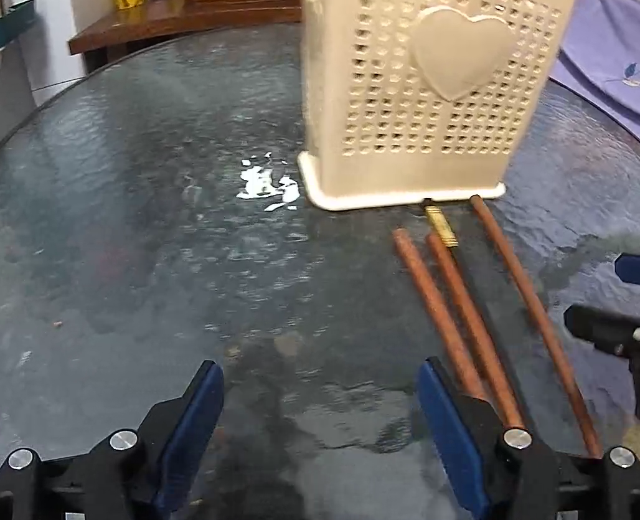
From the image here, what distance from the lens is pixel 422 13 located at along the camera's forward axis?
0.138 meters

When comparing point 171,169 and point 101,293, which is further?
point 171,169

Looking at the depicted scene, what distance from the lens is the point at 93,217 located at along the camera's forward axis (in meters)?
0.213

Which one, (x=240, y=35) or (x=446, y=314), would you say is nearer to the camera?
(x=446, y=314)

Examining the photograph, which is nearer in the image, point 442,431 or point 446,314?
point 442,431

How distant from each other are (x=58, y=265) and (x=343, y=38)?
194mm

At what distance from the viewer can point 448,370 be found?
6.18 inches

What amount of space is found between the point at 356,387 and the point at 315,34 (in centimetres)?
16.0

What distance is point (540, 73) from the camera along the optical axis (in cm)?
16.9

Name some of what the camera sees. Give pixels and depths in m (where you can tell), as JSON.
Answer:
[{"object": "chopsticks", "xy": [467, 320], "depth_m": 0.167}, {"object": "glass table", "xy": [106, 251]}, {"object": "cream basket", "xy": [424, 83], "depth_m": 0.168}]

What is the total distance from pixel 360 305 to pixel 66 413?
0.480 feet

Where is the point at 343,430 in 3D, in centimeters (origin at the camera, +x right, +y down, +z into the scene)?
(0.9, 6.6, 13.9)

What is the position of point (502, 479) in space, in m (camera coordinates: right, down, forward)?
(0.037, 0.044, 0.062)

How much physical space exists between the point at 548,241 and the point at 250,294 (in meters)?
0.188

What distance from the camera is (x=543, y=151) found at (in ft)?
0.983

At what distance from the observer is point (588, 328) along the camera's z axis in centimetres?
14.3

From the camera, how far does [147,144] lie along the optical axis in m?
0.271

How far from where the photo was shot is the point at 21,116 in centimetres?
66.3
